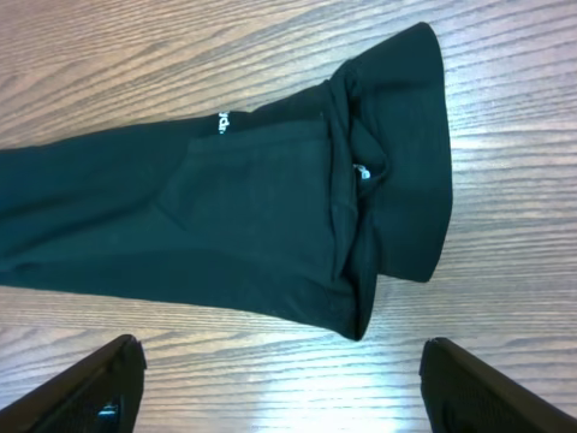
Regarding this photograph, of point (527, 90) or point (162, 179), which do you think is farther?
point (162, 179)

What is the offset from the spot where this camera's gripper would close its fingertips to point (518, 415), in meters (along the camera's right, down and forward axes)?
(0.037, -0.004, -0.036)

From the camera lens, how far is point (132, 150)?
38.2cm

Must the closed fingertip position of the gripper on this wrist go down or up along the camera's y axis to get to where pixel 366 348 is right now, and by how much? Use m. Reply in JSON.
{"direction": "down", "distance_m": 0.080}

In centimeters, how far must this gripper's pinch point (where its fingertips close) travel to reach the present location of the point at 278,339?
27.7

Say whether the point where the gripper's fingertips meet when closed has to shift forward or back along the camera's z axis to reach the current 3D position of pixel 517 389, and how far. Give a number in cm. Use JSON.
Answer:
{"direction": "back", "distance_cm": 2.8}

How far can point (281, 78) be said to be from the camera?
1.122ft

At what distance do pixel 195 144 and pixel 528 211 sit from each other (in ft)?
0.923

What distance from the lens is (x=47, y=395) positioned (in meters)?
0.063

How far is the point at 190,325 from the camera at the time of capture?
1.259ft

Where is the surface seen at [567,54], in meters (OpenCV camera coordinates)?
(0.204, -0.118, 0.286)

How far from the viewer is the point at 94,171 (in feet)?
1.287

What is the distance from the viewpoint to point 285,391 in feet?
1.190

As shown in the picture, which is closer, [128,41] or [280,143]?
[280,143]

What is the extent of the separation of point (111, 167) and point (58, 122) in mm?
87

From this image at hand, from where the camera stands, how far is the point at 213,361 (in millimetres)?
380

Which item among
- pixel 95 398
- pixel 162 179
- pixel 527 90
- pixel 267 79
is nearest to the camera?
pixel 95 398

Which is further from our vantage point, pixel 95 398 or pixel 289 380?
pixel 289 380

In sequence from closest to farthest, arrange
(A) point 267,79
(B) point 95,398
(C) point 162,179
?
(B) point 95,398 → (A) point 267,79 → (C) point 162,179

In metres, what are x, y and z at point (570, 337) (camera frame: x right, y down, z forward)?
(0.214, 0.092, 0.299)

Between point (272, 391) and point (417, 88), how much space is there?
0.296m

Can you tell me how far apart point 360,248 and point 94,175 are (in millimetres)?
274

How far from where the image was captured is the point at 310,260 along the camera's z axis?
0.334m

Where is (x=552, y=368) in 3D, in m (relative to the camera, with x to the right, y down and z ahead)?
(0.204, 0.118, 0.303)

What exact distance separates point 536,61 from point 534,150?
0.066 m

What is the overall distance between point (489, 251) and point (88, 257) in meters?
0.378

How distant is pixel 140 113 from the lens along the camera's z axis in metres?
0.381
